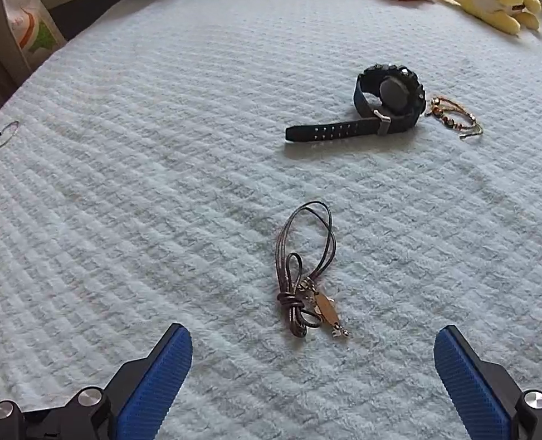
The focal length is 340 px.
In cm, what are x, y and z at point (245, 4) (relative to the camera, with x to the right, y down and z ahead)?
(-5.9, -40.6, 55.2)

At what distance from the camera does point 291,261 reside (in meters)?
0.213

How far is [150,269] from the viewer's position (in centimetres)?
21.9

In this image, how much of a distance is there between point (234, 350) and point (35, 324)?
0.153 meters

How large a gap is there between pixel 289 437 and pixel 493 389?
4.51 inches

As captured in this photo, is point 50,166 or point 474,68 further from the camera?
point 474,68

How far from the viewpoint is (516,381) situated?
0.145m

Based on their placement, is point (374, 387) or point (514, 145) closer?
point (374, 387)

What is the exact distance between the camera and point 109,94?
1.224 feet

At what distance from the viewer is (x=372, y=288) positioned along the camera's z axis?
19.6cm

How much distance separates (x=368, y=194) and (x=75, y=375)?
9.33 inches

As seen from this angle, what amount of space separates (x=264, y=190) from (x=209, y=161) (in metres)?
0.061

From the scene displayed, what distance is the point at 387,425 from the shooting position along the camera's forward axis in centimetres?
14.5

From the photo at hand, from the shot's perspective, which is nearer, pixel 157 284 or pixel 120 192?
pixel 157 284

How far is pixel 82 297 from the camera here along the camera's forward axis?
0.209 m

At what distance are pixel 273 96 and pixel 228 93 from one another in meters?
0.050

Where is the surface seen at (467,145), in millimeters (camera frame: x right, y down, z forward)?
(180, -72, 275)

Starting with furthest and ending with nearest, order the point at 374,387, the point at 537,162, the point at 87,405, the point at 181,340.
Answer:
the point at 537,162 → the point at 374,387 → the point at 181,340 → the point at 87,405

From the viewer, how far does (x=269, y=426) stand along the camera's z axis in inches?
5.99

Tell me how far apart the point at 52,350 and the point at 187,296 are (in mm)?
106

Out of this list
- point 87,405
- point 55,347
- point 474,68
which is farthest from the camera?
point 474,68

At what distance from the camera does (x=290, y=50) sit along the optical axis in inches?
15.81

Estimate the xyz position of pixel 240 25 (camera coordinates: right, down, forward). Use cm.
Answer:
(-5.5, -30.1, 47.0)
